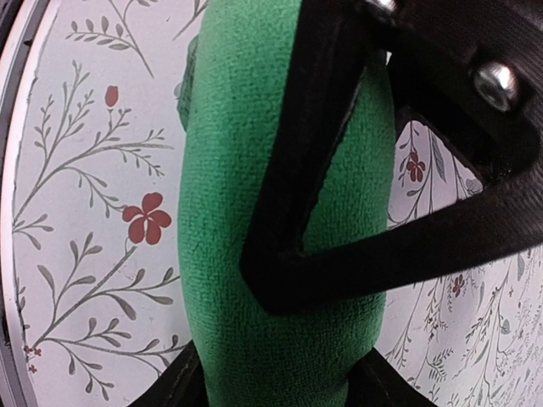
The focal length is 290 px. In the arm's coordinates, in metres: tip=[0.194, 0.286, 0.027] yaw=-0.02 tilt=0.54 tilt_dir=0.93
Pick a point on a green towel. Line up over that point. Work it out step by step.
Green towel: at (263, 360)
Spot straight below the gripper: (276, 349)
Gap right in the image ≈ -0.012 m
Gap up in the image ≈ 0.013 m (measured parallel to the ground, though from here the point appears below the landing spot)
Image right, in the arm's axes = (cos(yaw), sin(yaw)) = (cos(-0.02), sin(-0.02)) = (1.000, -0.020)
Image up, in the arm's axes = (-sin(yaw), cos(yaw)) = (0.020, 1.000)
Move = gap right × image right + gap up × image up = -0.012 × (1.000, -0.020) + 0.013 × (0.020, 1.000) = (-0.012, 0.013) m
New position = tip + move = (0.194, 0.286) + (-0.012, 0.013) = (0.182, 0.299) m
Distance to move = √((-0.012)² + 0.013²) = 0.018 m
Lined up before the move (within 0.02 m)? 0.018 < 0.02, so yes
